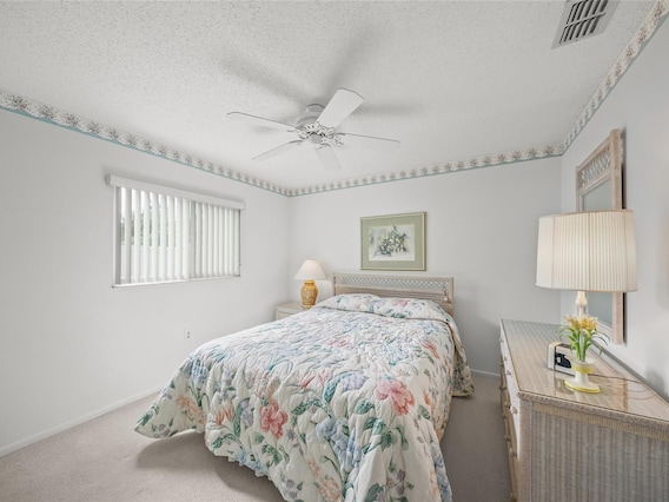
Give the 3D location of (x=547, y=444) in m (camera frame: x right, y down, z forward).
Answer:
(0.86, 0.79, 1.09)

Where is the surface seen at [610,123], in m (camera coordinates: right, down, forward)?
(1.69, -0.78, 1.65)

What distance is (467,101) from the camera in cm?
196

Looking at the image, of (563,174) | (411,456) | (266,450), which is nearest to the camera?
(411,456)

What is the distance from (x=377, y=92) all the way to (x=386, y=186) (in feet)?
6.22

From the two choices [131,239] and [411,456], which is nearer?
[411,456]

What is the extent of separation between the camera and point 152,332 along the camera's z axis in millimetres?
2716

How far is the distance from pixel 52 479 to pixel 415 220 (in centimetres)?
375

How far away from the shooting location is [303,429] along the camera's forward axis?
4.69ft

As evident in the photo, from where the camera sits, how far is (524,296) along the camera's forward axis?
113 inches

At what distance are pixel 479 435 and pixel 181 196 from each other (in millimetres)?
3524

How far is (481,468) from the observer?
175 centimetres

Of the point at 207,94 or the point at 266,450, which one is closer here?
the point at 266,450

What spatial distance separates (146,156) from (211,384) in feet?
7.55

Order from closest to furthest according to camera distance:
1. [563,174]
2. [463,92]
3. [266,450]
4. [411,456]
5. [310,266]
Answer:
[411,456] → [266,450] → [463,92] → [563,174] → [310,266]

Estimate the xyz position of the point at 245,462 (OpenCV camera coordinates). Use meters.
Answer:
(-0.54, 1.29, 1.64)

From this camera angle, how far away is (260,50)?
145 centimetres

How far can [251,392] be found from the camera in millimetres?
1627

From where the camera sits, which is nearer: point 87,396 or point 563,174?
point 87,396

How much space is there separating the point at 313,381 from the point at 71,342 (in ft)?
6.98

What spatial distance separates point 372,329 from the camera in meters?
2.44

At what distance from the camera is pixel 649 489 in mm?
931

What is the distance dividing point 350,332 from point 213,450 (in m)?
1.23
